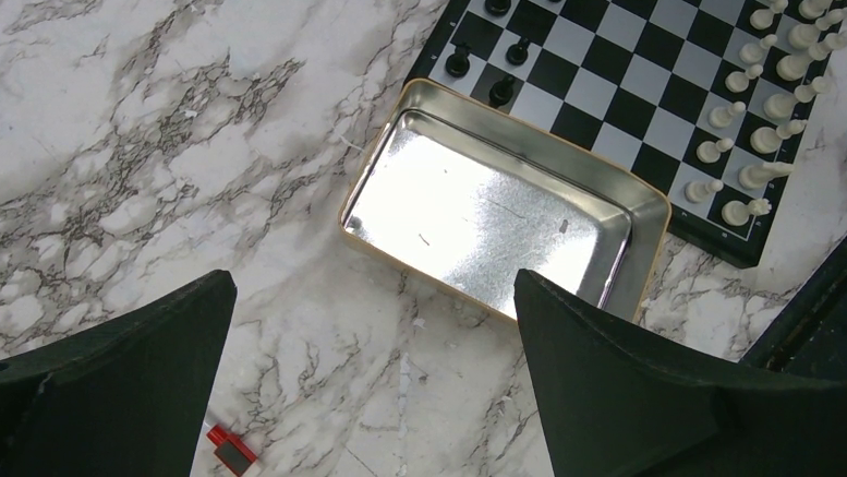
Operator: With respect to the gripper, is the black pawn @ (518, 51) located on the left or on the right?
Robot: right
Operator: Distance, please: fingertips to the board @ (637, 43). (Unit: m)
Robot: 0.324 meters
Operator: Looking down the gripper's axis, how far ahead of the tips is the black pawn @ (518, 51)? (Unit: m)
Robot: 0.235 meters
